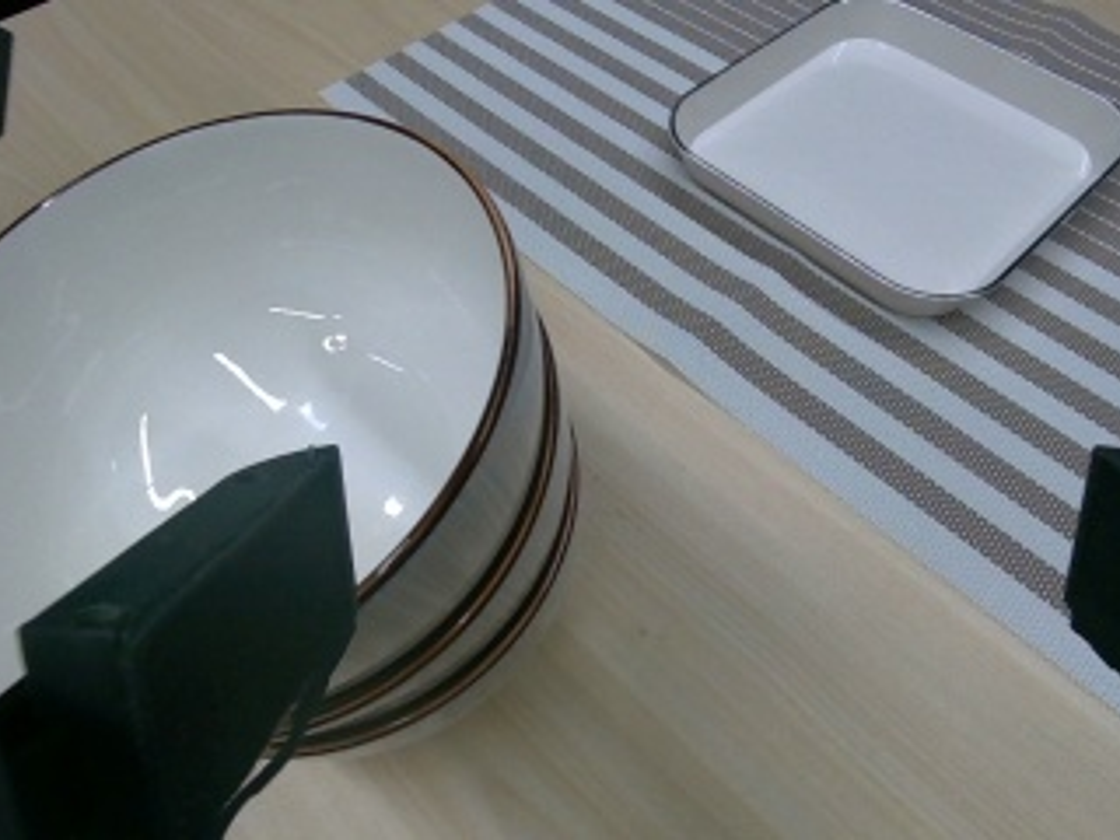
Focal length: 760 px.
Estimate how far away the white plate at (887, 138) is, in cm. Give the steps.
Real span ≈ 14.7 cm
Edge pixels: (765, 48), (1041, 234)
Apparent span = sqrt((1041 - 765)^2 + (234 - 48)^2) = 333 px
Depth = focal length * real span / apparent span = 760 * 14.7 / 333 = 33.5 cm
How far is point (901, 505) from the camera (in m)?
0.243
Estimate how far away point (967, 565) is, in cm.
23.2
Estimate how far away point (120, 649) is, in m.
0.053
